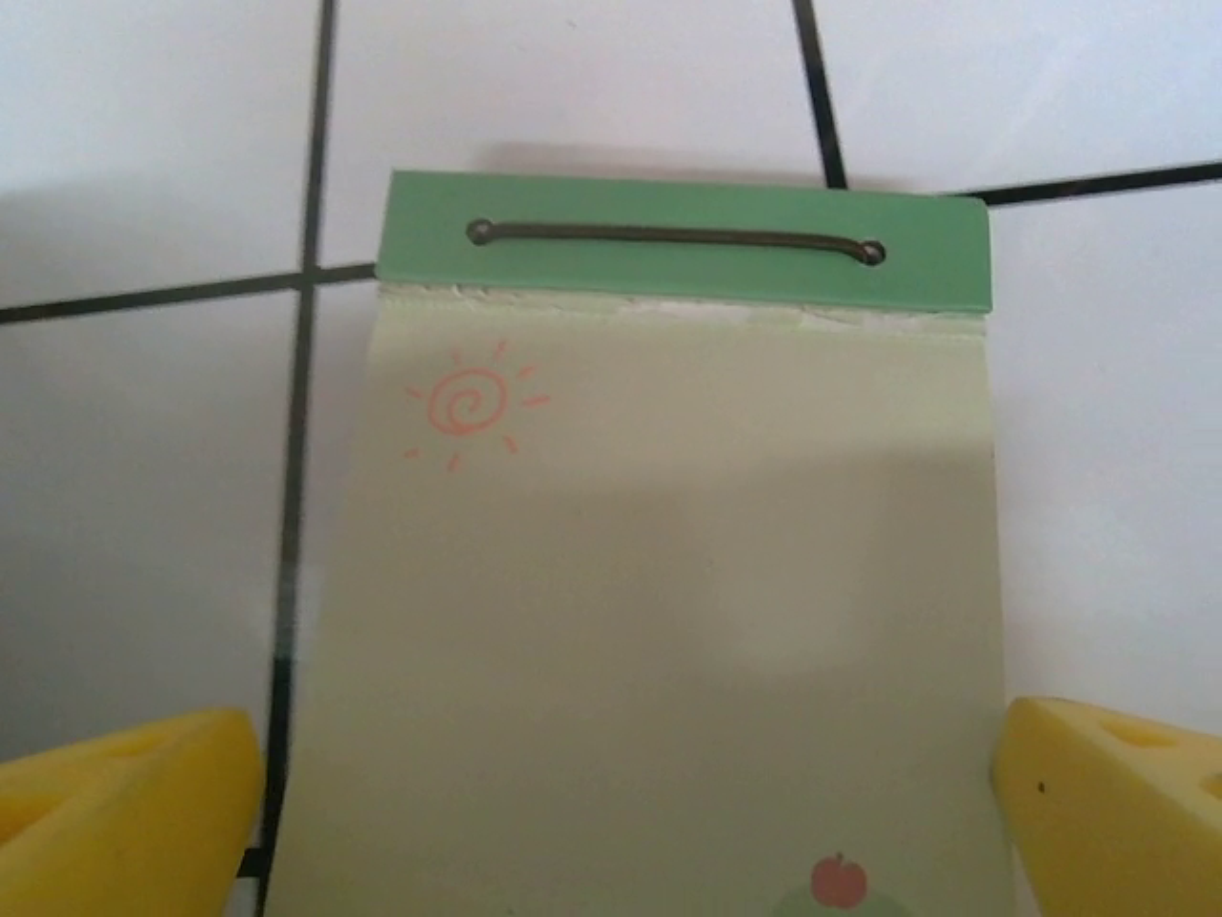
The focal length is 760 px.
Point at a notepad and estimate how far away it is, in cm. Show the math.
Position in the image: (659, 639)
Edges: (333, 544), (995, 544)
Span in pixels = 995 - 333 = 662 px
Physical span: about 9.1 cm
Depth = focal length * physical span / span in pixels = 760 * 9.1 / 662 = 10.4 cm
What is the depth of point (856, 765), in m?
0.09
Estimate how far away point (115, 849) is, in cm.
6.8
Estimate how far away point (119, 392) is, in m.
0.14
